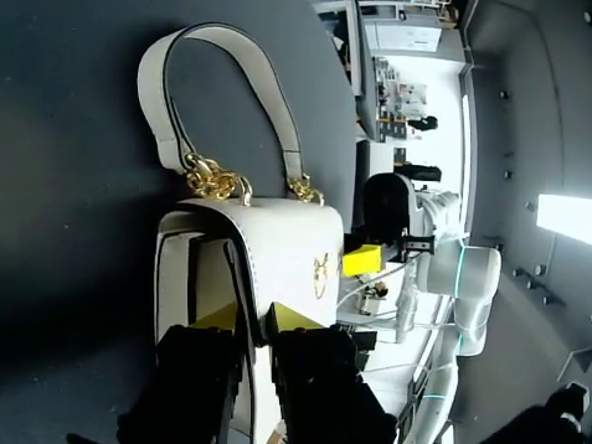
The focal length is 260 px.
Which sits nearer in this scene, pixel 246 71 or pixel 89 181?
pixel 89 181

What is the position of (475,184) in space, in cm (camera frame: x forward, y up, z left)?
(415.5, 66.6, -350.1)

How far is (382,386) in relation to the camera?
16.324ft

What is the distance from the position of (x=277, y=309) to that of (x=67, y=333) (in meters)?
0.085

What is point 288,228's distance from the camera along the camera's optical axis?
0.430ft

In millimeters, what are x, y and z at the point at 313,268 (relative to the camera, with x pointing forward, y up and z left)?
(163, -29, -11)

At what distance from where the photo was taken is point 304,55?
0.277 metres

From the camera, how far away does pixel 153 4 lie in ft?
0.248

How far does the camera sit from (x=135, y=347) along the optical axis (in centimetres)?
9.6

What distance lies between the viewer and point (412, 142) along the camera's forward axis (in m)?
4.715

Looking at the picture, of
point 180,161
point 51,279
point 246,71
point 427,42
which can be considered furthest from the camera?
point 427,42

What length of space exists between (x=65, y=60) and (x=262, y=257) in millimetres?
108

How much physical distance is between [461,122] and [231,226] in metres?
5.795

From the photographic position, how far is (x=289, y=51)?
9.08 inches

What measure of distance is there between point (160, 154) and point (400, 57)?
5.768 m

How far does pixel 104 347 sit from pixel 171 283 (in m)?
0.044

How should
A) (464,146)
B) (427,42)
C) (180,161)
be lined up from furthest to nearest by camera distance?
(464,146), (427,42), (180,161)

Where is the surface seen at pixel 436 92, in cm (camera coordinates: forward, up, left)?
(438.6, 257.2, -300.0)

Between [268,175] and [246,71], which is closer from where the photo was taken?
[246,71]

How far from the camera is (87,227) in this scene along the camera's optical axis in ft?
0.236

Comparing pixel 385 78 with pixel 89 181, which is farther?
pixel 385 78

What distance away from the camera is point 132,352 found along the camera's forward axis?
94mm

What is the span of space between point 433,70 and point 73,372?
6146 mm
